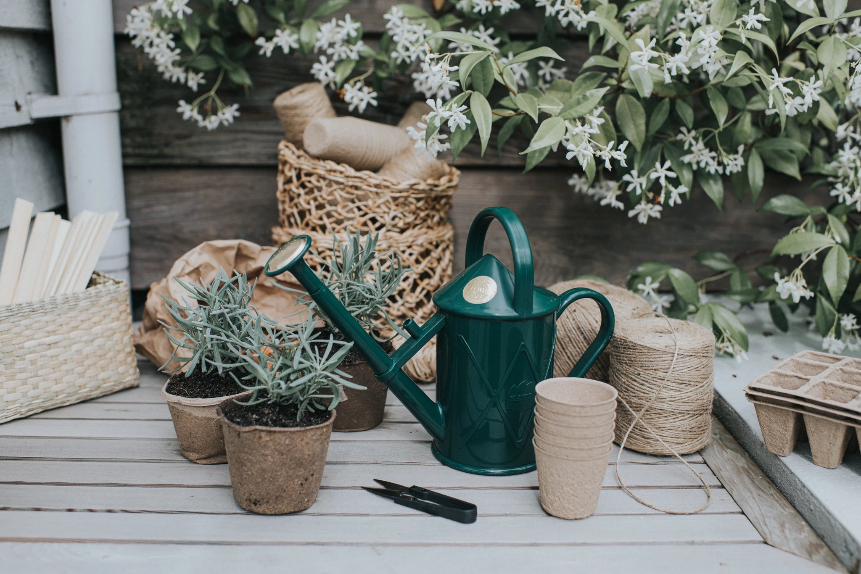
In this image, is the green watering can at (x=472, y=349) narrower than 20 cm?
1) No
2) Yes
1
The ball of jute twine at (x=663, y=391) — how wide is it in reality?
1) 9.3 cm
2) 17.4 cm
1
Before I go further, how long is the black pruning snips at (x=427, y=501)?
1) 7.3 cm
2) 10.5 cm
2
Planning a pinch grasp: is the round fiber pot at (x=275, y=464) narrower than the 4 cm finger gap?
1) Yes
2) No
2
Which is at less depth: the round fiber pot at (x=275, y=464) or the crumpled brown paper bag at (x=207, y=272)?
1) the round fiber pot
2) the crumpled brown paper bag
1
